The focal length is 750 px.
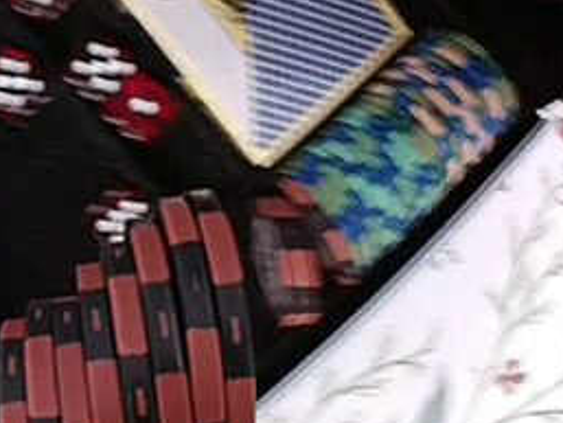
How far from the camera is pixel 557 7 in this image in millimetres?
212

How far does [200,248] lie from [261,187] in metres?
0.137

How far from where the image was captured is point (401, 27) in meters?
0.228

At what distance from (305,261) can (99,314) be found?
0.425ft

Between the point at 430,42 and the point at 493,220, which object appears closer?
the point at 430,42

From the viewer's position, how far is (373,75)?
0.227 meters

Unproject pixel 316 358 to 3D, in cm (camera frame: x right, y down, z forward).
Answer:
(1.1, 4.3, 22.1)

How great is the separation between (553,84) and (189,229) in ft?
0.583

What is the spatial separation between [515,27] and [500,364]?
129 mm

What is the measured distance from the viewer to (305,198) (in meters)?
0.210

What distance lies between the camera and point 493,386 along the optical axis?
0.280 m

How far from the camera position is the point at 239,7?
210mm

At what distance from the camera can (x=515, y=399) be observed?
0.933 ft

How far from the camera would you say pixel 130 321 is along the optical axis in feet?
0.259

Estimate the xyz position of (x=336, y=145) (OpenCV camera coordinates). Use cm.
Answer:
(1.6, -1.9, 21.5)

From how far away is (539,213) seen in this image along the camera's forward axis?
0.280 metres

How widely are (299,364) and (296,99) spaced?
78 mm

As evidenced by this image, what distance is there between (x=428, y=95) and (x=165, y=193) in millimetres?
82

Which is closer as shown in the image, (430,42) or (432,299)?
(430,42)

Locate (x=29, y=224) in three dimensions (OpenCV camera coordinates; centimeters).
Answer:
(-7.4, 0.5, 21.2)
